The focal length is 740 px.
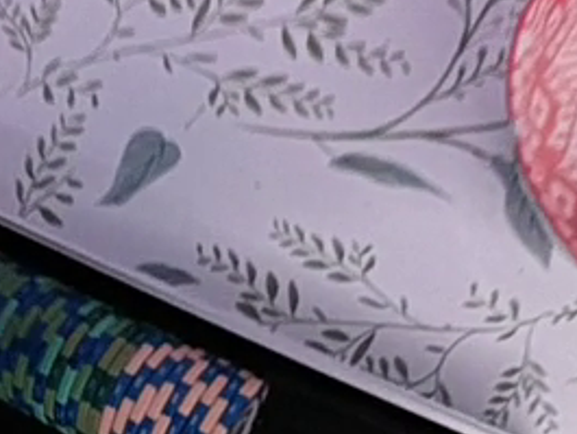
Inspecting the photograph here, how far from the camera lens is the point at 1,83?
255mm

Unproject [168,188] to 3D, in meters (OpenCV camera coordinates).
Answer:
(-0.040, -0.009, 0.244)

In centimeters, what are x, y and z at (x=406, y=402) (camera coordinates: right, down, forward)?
(3.2, 5.0, 19.4)

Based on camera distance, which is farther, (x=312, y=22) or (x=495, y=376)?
(x=312, y=22)

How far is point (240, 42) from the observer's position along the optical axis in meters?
0.26

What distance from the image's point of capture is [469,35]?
0.25m

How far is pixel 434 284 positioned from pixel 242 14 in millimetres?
115

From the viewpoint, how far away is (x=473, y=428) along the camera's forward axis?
19.2 centimetres

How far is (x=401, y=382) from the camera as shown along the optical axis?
0.746 feet

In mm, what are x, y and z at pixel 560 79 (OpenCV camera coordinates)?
(88, -45, 227)

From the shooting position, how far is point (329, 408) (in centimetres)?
20.4

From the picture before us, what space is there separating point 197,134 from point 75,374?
0.313 feet

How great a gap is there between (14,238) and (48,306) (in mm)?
29

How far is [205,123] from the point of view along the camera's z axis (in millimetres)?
248

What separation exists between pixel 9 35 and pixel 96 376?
0.14 meters

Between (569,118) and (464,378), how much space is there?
3.56 inches

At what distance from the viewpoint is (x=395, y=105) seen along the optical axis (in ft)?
0.81

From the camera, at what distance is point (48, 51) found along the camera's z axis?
0.26 m
